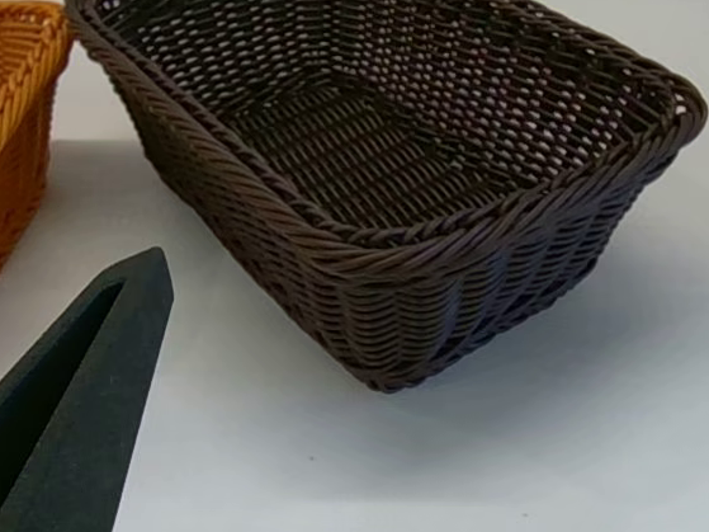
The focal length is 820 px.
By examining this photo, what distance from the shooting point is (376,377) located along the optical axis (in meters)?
0.320

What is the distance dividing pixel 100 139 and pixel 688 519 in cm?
38.7

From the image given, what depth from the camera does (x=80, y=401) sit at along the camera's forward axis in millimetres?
92

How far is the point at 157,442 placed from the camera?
12.57 inches

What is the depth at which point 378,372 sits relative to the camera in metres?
0.316

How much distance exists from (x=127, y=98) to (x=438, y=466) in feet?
0.766

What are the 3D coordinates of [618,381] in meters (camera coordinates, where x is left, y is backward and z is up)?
(-0.107, -0.324, -0.047)

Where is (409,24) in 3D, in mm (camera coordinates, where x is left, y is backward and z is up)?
(-31, -459, 133)

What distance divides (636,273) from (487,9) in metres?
0.150

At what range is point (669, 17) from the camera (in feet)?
1.925

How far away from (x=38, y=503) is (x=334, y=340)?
242 millimetres

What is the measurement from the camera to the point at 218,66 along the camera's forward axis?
0.481m

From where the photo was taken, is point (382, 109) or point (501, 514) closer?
point (501, 514)

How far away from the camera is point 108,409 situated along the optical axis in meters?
0.100

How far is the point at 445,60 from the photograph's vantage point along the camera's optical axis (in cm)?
44.1

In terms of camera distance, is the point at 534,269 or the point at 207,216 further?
the point at 207,216

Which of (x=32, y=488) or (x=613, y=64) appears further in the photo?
(x=613, y=64)

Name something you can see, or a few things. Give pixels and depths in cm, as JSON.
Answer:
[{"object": "dark basket", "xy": [379, 111], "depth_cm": 48.7}]
